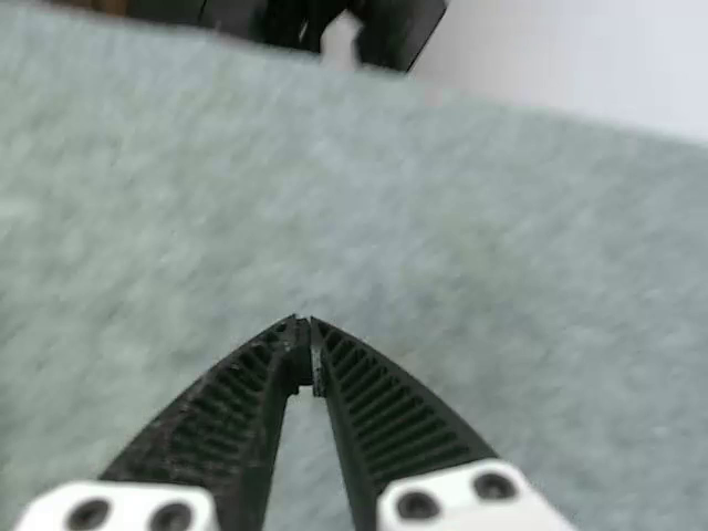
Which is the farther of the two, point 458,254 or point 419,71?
point 419,71

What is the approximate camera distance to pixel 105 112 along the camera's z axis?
21.6cm

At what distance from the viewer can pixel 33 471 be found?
6.46 inches

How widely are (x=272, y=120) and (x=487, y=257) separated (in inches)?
4.70

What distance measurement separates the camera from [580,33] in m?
0.533

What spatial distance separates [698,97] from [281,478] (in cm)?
43.8

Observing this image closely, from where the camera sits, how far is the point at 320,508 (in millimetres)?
179

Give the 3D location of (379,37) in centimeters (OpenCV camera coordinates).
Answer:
(6.0, -42.1, 95.5)

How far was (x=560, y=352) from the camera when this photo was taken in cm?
22.7

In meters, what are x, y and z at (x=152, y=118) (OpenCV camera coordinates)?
(-0.085, -0.061, 0.220)

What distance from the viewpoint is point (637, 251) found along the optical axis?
10.36 inches

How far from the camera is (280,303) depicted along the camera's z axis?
20.2cm

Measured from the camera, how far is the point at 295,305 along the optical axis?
0.204m

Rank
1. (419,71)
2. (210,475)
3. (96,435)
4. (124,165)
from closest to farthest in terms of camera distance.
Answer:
(210,475)
(96,435)
(124,165)
(419,71)

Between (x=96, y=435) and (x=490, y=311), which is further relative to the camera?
(x=490, y=311)

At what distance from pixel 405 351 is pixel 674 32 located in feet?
1.359

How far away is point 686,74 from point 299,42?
0.792m

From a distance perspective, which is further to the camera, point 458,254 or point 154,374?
point 458,254

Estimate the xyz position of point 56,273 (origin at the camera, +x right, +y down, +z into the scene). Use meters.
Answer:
(-0.108, 0.005, 0.187)

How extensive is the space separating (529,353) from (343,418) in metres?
0.148

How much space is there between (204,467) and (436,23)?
857 millimetres

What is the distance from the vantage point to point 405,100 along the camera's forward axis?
0.860ft

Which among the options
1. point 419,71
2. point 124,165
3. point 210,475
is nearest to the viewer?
point 210,475
